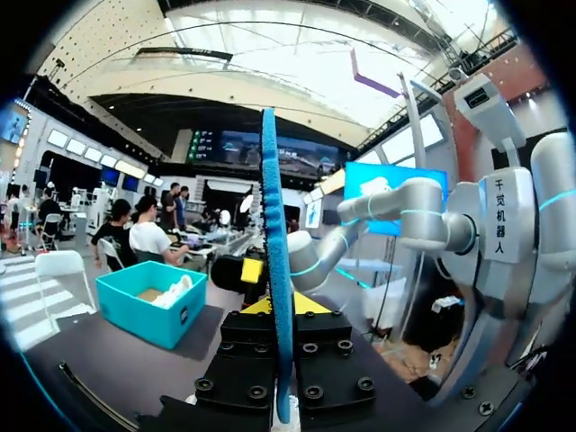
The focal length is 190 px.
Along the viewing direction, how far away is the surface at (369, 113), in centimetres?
Looks like 469.1 cm.
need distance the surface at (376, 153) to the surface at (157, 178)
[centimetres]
782.3 cm or so.
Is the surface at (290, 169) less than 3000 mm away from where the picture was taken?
No
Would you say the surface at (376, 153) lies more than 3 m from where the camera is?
Yes
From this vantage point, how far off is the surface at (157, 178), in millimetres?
Close to 6401 mm.
